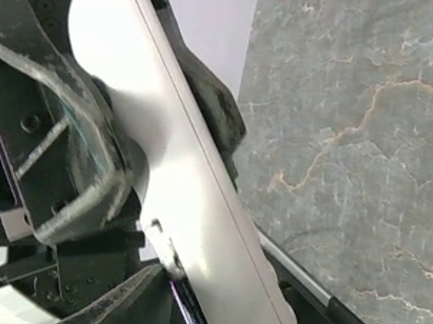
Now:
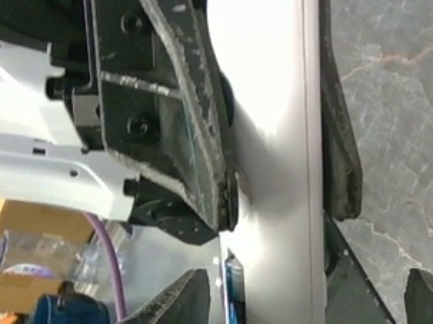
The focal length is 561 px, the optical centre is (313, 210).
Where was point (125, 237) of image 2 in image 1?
out of view
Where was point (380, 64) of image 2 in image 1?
[336, 142]
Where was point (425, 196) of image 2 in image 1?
[411, 242]
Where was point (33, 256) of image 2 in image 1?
out of view
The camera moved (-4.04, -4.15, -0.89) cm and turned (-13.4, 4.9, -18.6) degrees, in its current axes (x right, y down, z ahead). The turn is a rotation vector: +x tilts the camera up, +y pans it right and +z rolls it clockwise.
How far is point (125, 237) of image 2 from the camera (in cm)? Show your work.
Match in image 1: out of view, so can't triangulate
Depth ≈ 80.6 cm
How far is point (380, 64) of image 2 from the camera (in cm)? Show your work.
Match in image 1: (336, 142)
Lens distortion: small
With the camera's turn undone = (336, 142) rotated by (13.4, -4.9, 18.6) degrees = (332, 9)
Shift in y = 9 − 64 = -55 px
Pixels from centre = 9 − 210 = -201 px
Depth = (focal length × move down − pixels from centre × move ahead) ÷ shift = (561 × (-4.15) − (-201) × (-0.89)) ÷ (-55) = (-2328.15 − 178.89) ÷ (-55) = -2507.04 ÷ (-55) = 45.6 cm
